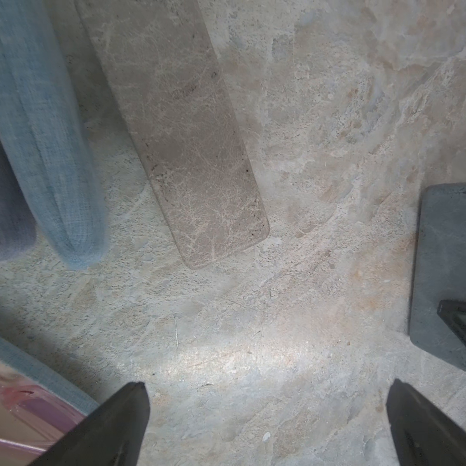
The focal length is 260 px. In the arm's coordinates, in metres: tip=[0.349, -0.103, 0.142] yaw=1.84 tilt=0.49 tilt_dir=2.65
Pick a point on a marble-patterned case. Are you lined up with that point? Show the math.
Marble-patterned case: at (181, 141)
Where the gripper would land: (216, 289)
Offset right in the picture: about -0.024 m
Offset up in the picture: about 0.101 m
Picture right, in the arm's axes = (cos(yaw), sin(yaw)) = (cos(1.84), sin(1.84)) = (-0.266, 0.964)
Picture up, in the arm's axes = (-sin(yaw), cos(yaw)) = (-0.964, -0.266)
Move = offset right * picture right + offset up * picture up = -0.024 * (-0.266, 0.964) + 0.101 * (-0.964, -0.266) = (-0.091, -0.050) m
Target = tip + move = (0.349, -0.103) + (-0.091, -0.050) = (0.258, -0.153) m
Distance to move = sqrt((-0.091)^2 + (-0.050)^2) = 0.104 m
Lined up (within 0.02 m)? 0.104 >= 0.02, so no
